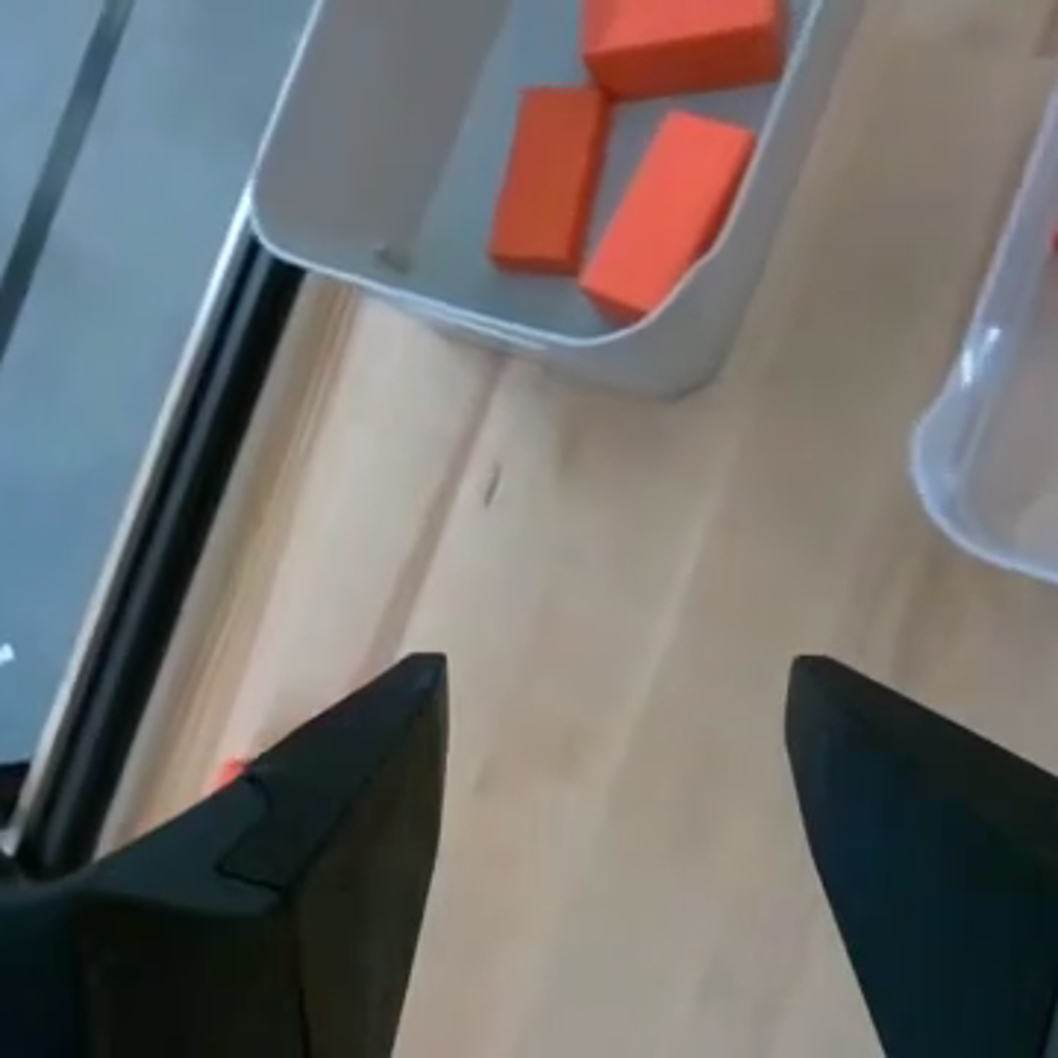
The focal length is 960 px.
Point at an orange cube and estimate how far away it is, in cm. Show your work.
Position in the image: (680, 192)
Edges: (617, 315), (718, 122)
Span in the image = √((718 - 617)² + (315 - 122)²) = 218 px
Physical span ≈ 6.4 cm
Distance = focal length × physical span / span in the image = 960 × 6.4 / 218 = 28.2 cm
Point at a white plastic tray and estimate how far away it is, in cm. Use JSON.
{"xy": [412, 69], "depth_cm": 31.8}
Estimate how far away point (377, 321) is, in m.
0.354
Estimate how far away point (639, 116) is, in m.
0.323
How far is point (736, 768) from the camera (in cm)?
28.7
